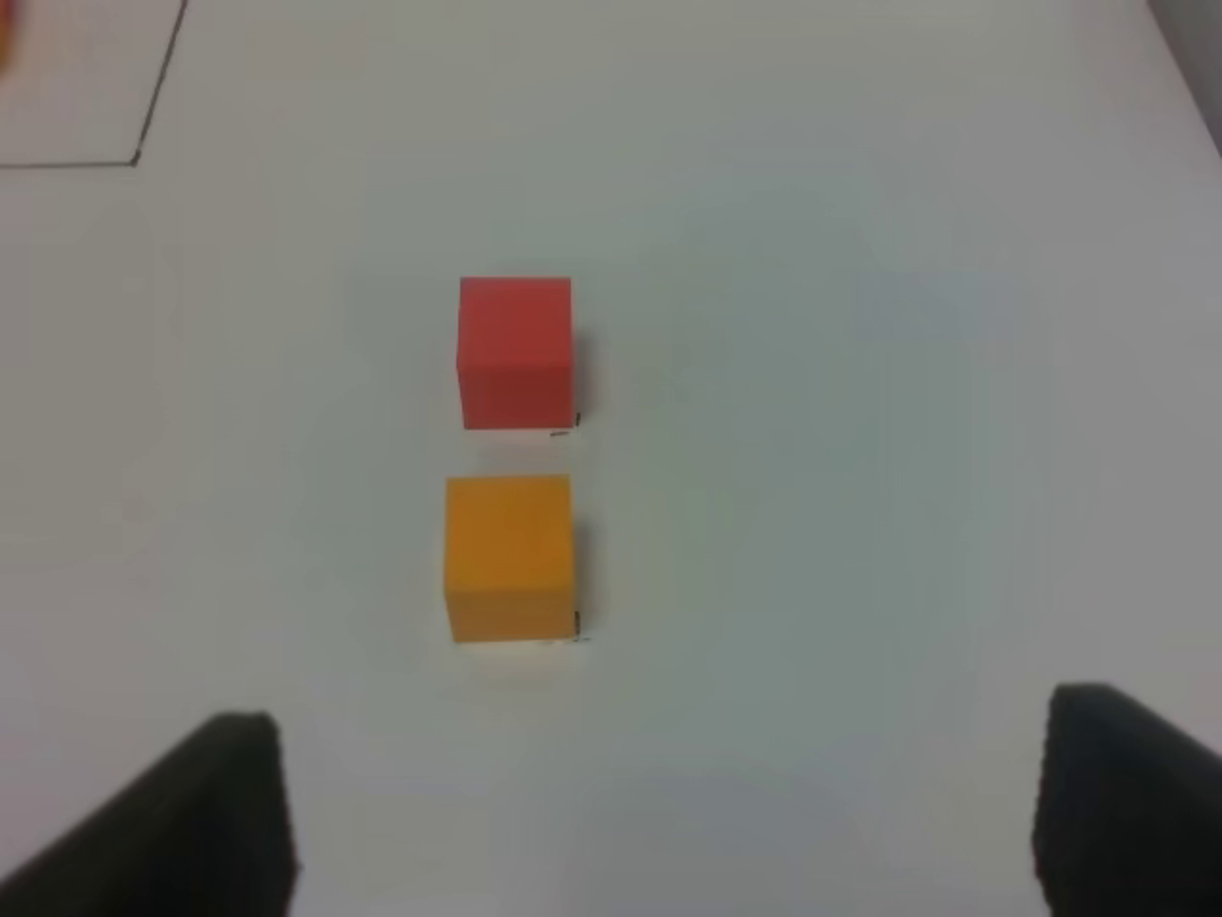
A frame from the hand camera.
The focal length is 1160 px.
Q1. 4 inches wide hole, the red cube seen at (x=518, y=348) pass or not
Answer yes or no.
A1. yes

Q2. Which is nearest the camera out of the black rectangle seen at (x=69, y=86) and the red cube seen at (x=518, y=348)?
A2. Going with the red cube.

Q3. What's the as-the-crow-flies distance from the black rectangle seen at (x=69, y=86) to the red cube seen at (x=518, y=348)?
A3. That's roughly 11.4 inches.

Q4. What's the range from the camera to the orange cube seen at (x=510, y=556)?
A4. I'd estimate 14.3 inches.

